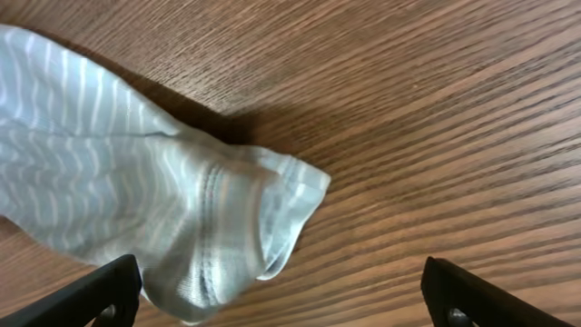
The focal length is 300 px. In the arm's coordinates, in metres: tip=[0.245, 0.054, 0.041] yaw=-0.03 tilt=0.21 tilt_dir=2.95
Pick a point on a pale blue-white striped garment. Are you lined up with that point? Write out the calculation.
Pale blue-white striped garment: at (123, 184)
Going straight down, the gripper lands at: (309, 198)
Offset right in the picture ≈ -0.101 m
Offset up in the picture ≈ -0.004 m
Picture right, in the arm's axes = (cos(yaw), sin(yaw)) = (cos(-0.03), sin(-0.03)) = (1.000, -0.030)
Picture up, in the arm's axes = (-sin(yaw), cos(yaw)) = (0.030, 1.000)
Move = offset right * picture right + offset up * picture up = -0.101 * (1.000, -0.030) + (-0.004) * (0.030, 1.000) = (-0.101, -0.001) m
Goal = tip + move = (0.245, 0.054) + (-0.101, -0.001) = (0.144, 0.053) m
Distance to move = sqrt((-0.101)^2 + (-0.001)^2) = 0.101 m
Lined up (within 0.02 m)? 0.101 >= 0.02, so no
